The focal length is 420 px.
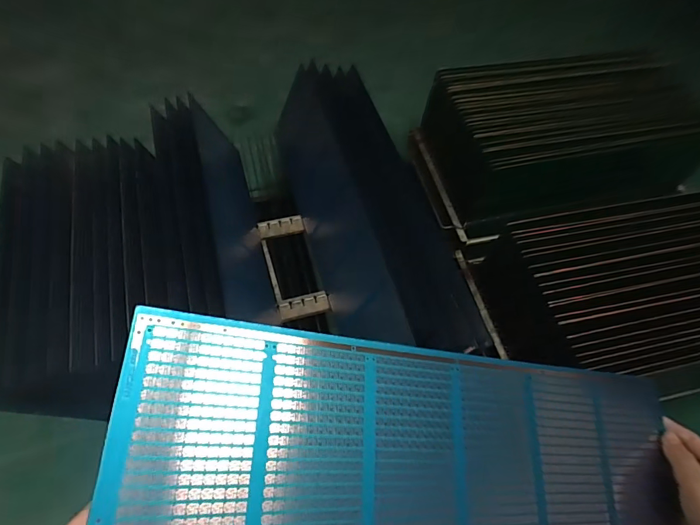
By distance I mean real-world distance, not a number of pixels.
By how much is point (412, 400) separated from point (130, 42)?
5.888ft

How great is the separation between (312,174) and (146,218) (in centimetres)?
28.0

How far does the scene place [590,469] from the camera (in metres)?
0.400

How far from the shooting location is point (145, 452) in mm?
242

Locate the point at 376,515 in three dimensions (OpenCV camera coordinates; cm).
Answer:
(1.8, 17.8, 29.8)

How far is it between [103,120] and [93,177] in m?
0.932

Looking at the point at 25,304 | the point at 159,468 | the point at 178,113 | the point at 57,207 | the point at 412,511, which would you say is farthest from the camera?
the point at 178,113

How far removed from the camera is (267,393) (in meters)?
0.288

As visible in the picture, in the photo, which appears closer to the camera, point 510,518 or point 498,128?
point 510,518

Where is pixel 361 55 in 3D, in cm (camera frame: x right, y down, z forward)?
(4.6, -84.6, 174.0)

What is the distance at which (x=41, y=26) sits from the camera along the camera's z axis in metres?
1.499

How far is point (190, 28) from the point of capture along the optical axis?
1646 mm

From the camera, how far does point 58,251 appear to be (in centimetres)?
45.5

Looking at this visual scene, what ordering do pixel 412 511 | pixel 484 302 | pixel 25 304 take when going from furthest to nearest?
pixel 484 302
pixel 25 304
pixel 412 511

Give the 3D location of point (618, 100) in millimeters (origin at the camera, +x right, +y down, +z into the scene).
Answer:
(637, -384, 1029)

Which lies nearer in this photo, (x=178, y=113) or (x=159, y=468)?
(x=159, y=468)

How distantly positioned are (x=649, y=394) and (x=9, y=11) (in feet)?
6.842

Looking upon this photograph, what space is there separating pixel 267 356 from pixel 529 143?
82.3 centimetres

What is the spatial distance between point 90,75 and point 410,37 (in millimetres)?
1226

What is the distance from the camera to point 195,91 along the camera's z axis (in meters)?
1.440

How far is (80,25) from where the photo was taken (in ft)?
5.059

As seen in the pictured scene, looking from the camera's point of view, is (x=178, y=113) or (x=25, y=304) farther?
(x=178, y=113)

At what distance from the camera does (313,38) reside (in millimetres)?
1732
